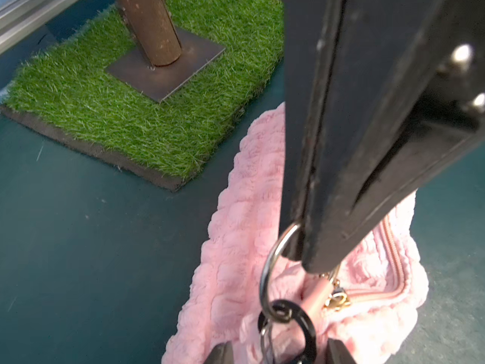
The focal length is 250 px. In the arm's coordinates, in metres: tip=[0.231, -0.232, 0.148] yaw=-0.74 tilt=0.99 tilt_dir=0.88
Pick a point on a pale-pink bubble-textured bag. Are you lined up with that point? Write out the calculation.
Pale-pink bubble-textured bag: pixel (383, 280)
Where the gripper would land, going straight down: (280, 339)
Offset right in the picture ≈ 0.047 m
Offset up in the picture ≈ 0.023 m
Picture right, in the arm's axes = (cos(yaw), sin(yaw)) = (cos(-0.74), sin(-0.74)) = (0.738, -0.674)
Picture up, in the arm's axes = (-sin(yaw), cos(yaw)) = (0.674, 0.738)
Move = offset right · picture right + offset up · picture up = 0.047 · (0.738, -0.674) + 0.023 · (0.674, 0.738) = (0.050, -0.015) m
Target = tip + move = (0.231, -0.232) + (0.050, -0.015) = (0.281, -0.247) m
Distance to move = √(0.050² + (-0.015)²) = 0.052 m
Lined up (within 0.02 m)? 0.052 ≥ 0.02, so no
